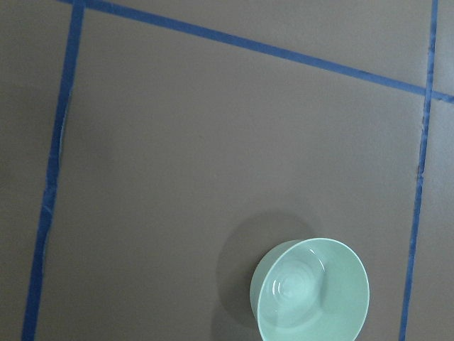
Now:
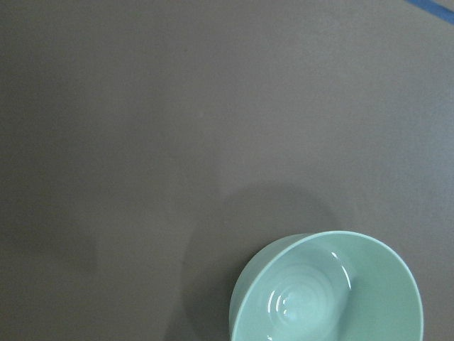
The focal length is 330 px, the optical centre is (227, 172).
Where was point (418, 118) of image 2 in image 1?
[357, 152]
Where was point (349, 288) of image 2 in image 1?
[323, 272]
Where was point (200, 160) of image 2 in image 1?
[219, 204]
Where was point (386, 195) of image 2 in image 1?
[341, 207]
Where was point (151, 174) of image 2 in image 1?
[190, 218]
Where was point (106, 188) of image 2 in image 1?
[164, 232]
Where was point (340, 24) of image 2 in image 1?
[298, 99]
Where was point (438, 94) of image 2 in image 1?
[368, 134]
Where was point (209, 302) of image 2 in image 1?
[235, 294]
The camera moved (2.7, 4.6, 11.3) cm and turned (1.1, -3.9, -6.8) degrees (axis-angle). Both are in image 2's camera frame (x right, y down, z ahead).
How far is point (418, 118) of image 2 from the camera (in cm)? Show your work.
Same point in image 1: (357, 152)
Lens distortion: small
Corrected for the turn = (357, 152) rotated by (-1.1, 3.9, 6.8) degrees = (385, 175)
Shift in y = 175 - 118 = 57 px
Pixels from centre = 175 - 172 = 3 px
Depth = (focal length * move down - pixels from centre * move ahead) / shift = (330 * 4.6 - 3 * 11.3) / 57 = (1518 - 33.9) / 57 = 1484.1 / 57 = 26.0 cm
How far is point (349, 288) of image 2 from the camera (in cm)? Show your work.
Same point in image 1: (323, 272)
Lens distortion: small
Corrected for the turn = (323, 272) rotated by (-1.1, 3.9, 6.8) degrees = (335, 294)
Shift in x = 335 - 349 = -14 px
Pixels from centre = 335 - 227 = 108 px
Depth = (focal length * move right - pixels from centre * move ahead) / shift = (330 * 2.7 - 108 * 11.3) / (-14) = (891 - 1220.4) / (-14) = -329.4 / (-14) = 23.5 cm
